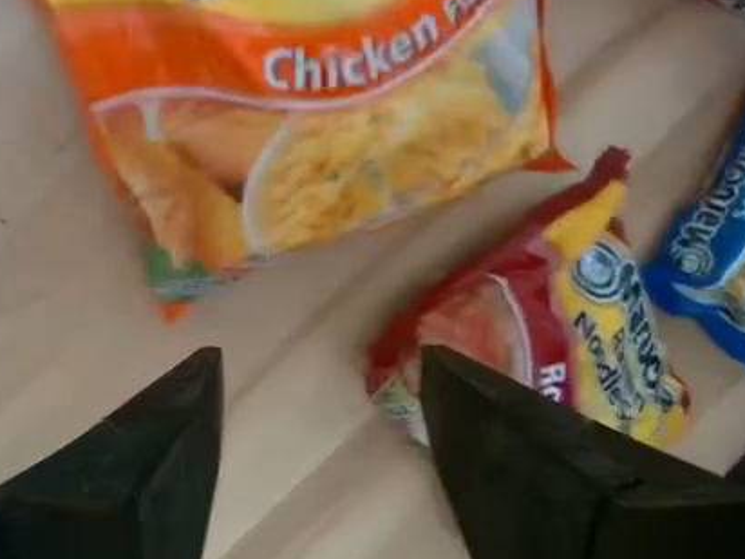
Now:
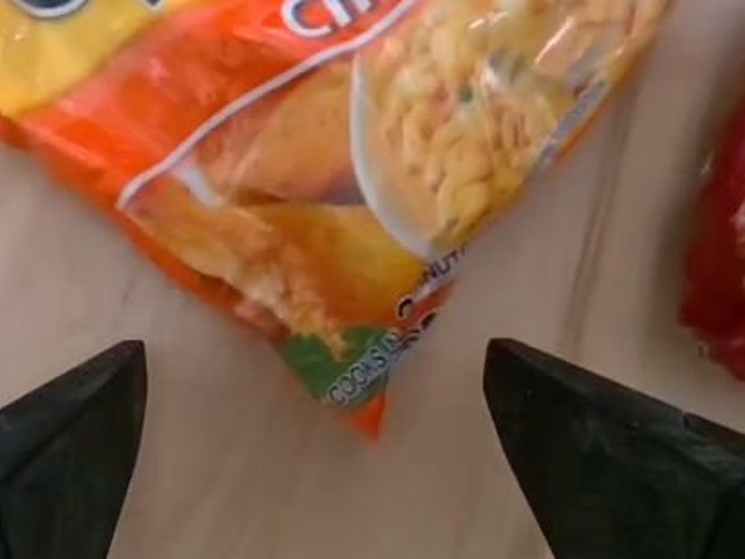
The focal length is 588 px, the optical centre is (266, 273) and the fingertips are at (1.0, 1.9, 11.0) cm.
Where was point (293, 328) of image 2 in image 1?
[157, 238]
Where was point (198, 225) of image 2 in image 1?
[136, 147]
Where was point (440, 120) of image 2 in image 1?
[312, 181]
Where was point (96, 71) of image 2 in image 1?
[130, 8]
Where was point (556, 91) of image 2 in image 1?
[387, 198]
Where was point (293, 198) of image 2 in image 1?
[205, 171]
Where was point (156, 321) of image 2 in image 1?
[71, 175]
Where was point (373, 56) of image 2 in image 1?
[301, 120]
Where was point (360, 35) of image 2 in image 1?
[302, 102]
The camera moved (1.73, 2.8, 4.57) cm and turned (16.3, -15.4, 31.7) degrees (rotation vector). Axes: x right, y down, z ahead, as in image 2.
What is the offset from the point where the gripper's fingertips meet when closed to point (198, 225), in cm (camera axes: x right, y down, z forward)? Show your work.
Same point in image 1: (136, 147)
Lens distortion: small
With the camera's turn undone = (136, 147) rotated by (-16.3, 15.4, -31.7) degrees = (290, 352)
Shift in y = 352 - 225 = 127 px
Pixels from centre = 352 - 273 = 79 px
Depth = (focal length · move down - pixels from centre · move ahead) / shift = (588 · 2.8 - 79 · 4.57) / 127 = (1646.4 - 361.03) / 127 = 1285.37 / 127 = 10.1 cm
Right of the camera = (x - centre x) · depth / focal length = (198 - 266) · 10.1 / 588 = -1.2 cm
Down from the camera = (y - centre y) · depth / focal length = (225 - 273) · 10.1 / 588 = -0.8 cm
From the fingertips = (right, down, depth) - fingertips = (-1.2, -0.8, 10.1) - (1.0, 1.9, 11.0) = (-2.2, -2.7, -0.9) cm
Between the fingers? no
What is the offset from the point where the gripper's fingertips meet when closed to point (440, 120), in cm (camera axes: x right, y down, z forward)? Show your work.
Same point in image 1: (312, 181)
Lens distortion: small
With the camera's turn undone = (312, 181) rotated by (-16.3, 15.4, -31.7) degrees = (457, 286)
Shift in y = 286 - 120 = 166 px
Pixels from centre = 286 - 273 = 13 px
Depth = (focal length · move down - pixels from centre · move ahead) / shift = (588 · 2.8 - 13 · 4.57) / 166 = (1646.4 - 59.41) / 166 = 1586.99 / 166 = 9.6 cm
Right of the camera = (x - centre x) · depth / focal length = (440 - 266) · 9.6 / 588 = 2.8 cm
Down from the camera = (y - centre y) · depth / focal length = (120 - 273) · 9.6 / 588 = -2.5 cm
From the fingertips = (right, down, depth) - fingertips = (2.8, -2.5, 9.6) - (1.0, 1.9, 11.0) = (1.8, -4.4, -1.4) cm
Between the fingers? no
